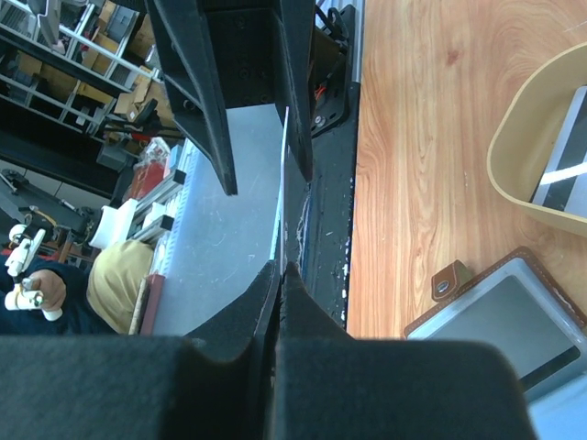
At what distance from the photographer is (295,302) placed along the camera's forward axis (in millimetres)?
101

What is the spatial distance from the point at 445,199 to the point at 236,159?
431 millimetres

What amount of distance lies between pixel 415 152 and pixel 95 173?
4543 mm

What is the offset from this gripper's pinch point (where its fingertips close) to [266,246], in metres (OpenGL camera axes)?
(-0.029, -0.014, -0.342)

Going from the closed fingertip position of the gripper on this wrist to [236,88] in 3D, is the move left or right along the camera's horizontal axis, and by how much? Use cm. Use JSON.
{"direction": "left", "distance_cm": 2.7}

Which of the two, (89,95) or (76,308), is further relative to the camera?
(89,95)

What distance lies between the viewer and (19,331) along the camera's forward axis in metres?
1.03

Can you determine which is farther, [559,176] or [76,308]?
[76,308]

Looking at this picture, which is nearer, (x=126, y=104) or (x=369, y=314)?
(x=369, y=314)

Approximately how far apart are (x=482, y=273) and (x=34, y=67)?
17.969 feet

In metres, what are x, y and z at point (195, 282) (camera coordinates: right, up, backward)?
(-0.153, -0.099, -0.622)

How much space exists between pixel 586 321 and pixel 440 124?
7.63 inches

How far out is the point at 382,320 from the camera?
316 mm

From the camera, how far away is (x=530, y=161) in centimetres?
26.2

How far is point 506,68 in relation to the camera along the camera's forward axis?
1.004 feet

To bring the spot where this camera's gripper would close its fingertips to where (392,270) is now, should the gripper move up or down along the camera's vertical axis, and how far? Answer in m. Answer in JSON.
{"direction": "down", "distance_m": 0.023}

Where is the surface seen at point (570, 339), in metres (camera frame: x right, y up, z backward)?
(0.140, -0.060, -0.196)

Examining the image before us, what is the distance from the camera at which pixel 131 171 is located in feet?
14.15

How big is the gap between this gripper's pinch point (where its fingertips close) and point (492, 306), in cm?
15.0

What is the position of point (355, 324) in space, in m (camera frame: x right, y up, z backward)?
(0.053, -0.090, -0.337)

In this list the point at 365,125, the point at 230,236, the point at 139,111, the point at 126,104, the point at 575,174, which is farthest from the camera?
the point at 126,104

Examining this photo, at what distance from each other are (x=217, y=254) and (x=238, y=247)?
0.202ft

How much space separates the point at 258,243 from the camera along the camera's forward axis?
1.667 ft

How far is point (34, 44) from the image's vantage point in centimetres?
406.1

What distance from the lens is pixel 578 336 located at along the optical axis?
195 millimetres

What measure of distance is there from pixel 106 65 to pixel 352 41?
15.053 feet

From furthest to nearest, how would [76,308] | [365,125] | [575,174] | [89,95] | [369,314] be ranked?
[89,95] > [76,308] > [365,125] > [369,314] > [575,174]
